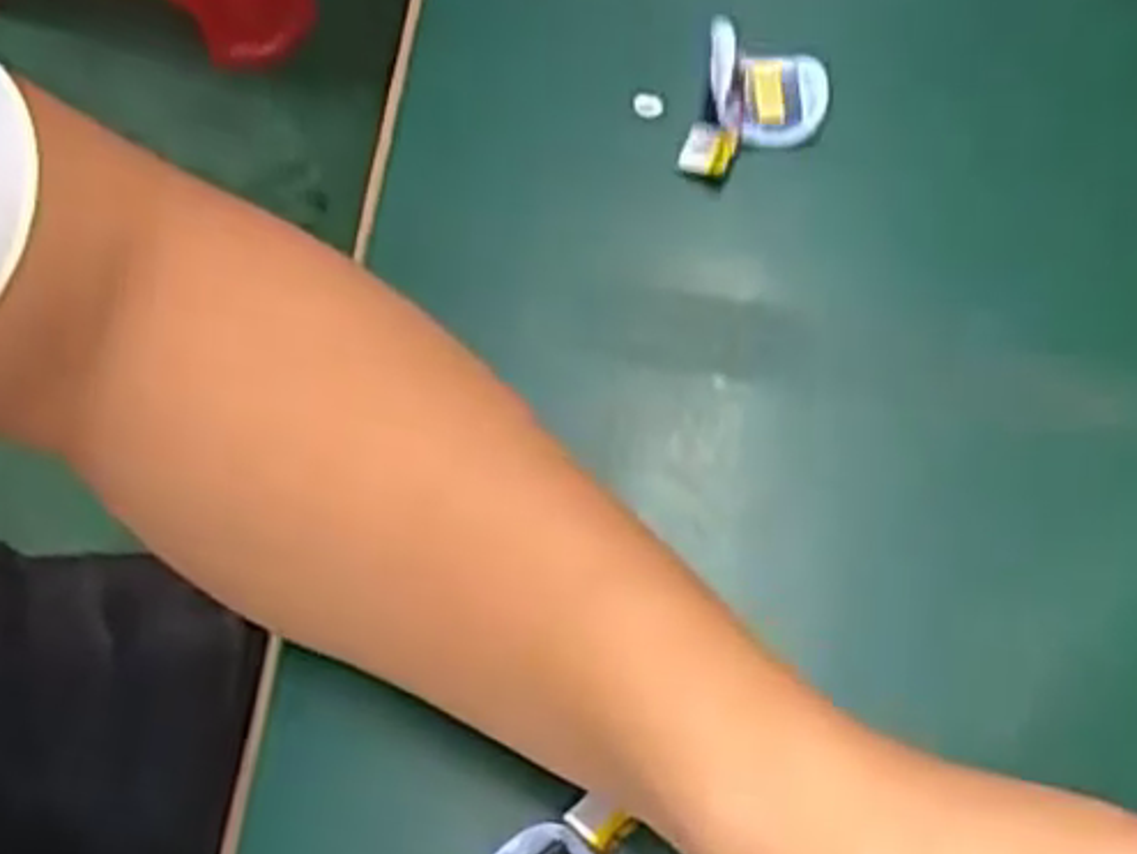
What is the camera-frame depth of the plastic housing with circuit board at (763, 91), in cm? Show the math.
Edge pixels: (730, 21), (692, 179)
Real span across the view ≈ 5.1 cm
Span in pixels = √((730 − 692)² + (179 − 21)²) = 163 px
Focal length ≈ 1410 px
Distance from the camera = focal length × real span ÷ span in pixels = 1410 × 5.1 ÷ 163 = 44.1 cm
